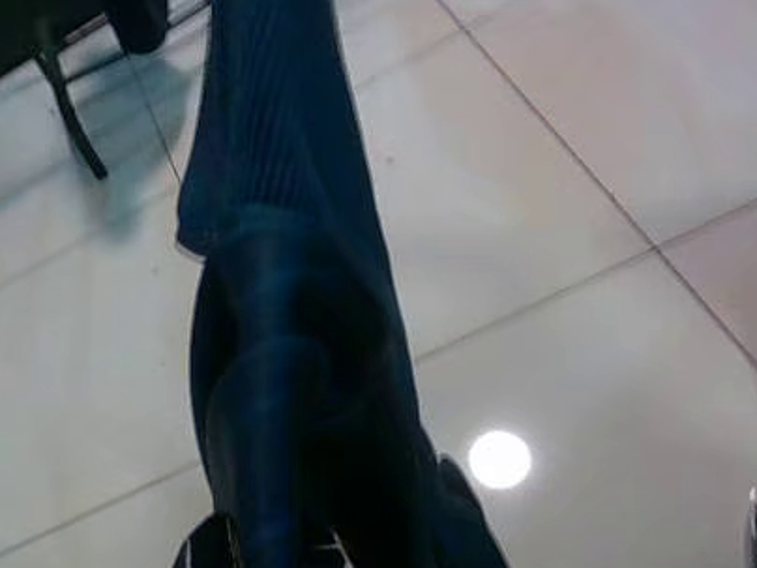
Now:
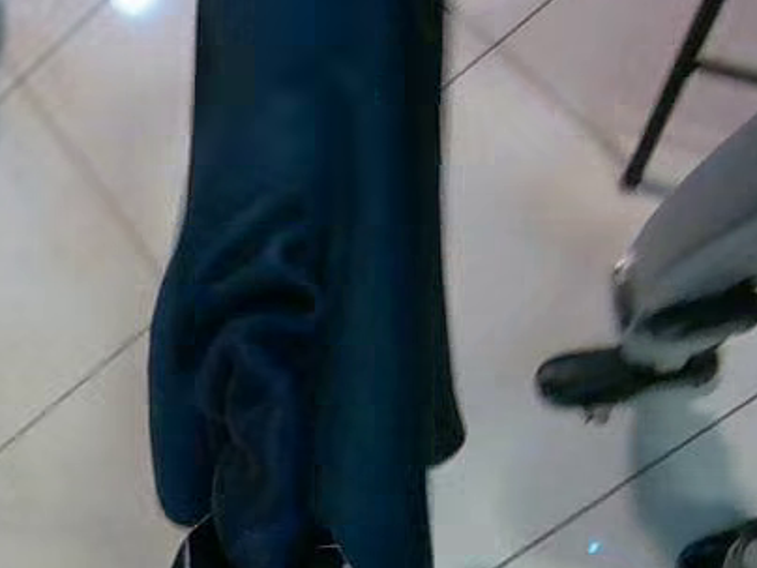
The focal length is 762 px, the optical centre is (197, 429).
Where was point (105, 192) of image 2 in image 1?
hidden
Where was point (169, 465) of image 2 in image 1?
moved
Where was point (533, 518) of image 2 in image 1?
out of view
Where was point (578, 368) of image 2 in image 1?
out of view
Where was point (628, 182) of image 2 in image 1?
out of view
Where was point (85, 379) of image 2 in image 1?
[166, 476]
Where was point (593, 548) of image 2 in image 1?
out of view
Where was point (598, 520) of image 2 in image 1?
out of view
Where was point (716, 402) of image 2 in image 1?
out of view
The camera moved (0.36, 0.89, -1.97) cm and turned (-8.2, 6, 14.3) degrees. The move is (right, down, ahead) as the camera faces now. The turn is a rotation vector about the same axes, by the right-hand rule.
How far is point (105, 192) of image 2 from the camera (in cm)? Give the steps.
Match in image 1: hidden, so can't triangulate
Estimated depth ≈ 115.0 cm
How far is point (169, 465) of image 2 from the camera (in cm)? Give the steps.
Match in image 1: it moved, so can't triangulate
Estimated depth ≈ 12.9 cm
